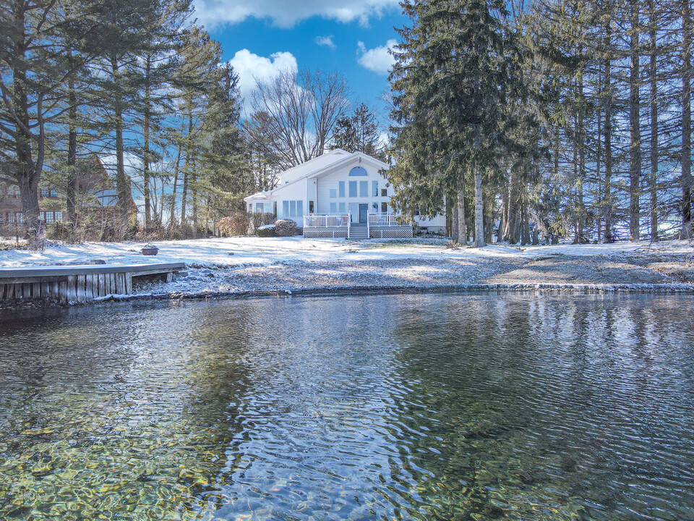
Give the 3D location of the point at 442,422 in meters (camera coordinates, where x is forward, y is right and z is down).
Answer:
(4.04, 0.84, 1.43)

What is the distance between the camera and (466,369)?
5609mm

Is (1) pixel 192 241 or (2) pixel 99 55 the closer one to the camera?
(2) pixel 99 55

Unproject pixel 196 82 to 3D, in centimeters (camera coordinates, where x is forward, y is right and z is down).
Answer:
(2567, -838, -996)

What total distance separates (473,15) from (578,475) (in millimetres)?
20781

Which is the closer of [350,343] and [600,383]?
[600,383]

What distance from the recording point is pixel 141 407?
4.50 m

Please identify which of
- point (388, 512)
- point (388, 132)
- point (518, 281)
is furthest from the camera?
point (388, 132)

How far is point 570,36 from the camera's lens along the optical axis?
60.8 ft

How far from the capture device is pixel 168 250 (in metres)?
19.5

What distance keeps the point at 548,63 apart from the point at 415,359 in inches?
756

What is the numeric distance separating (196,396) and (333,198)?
94.4 feet

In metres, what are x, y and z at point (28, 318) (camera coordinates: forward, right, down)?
(9.68, -6.71, 1.21)

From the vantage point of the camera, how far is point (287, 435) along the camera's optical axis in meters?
3.85

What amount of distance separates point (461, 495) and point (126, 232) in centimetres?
2360

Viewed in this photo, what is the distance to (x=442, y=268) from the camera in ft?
53.3

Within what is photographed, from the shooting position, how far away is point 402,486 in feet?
10.0

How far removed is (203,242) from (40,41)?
455 inches

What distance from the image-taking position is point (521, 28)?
2247 cm

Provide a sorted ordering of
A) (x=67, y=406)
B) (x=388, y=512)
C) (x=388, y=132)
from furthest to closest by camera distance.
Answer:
(x=388, y=132), (x=67, y=406), (x=388, y=512)

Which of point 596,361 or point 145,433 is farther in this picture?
point 596,361

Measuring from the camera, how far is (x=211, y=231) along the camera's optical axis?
40.8m

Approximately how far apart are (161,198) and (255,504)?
31.2 meters
